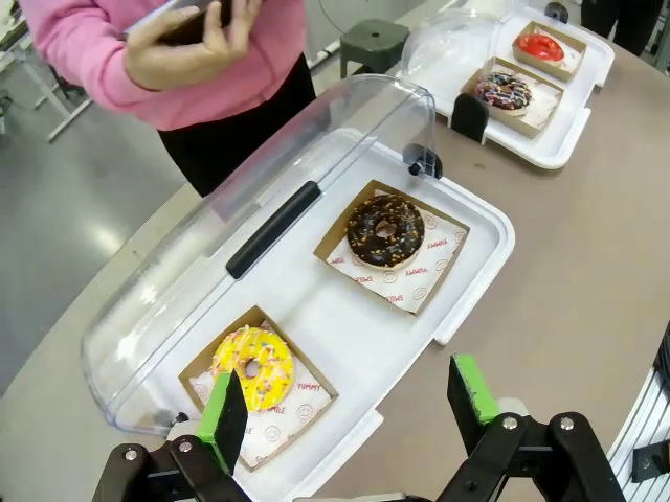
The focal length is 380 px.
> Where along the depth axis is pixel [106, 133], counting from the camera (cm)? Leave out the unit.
216.7
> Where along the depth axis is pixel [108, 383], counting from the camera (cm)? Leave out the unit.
25.2
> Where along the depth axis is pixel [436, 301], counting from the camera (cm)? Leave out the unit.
42.7
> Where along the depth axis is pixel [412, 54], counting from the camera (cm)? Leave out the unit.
51.6
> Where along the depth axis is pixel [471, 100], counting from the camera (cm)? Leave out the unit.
47.1
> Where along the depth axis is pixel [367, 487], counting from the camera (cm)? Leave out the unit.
35.4
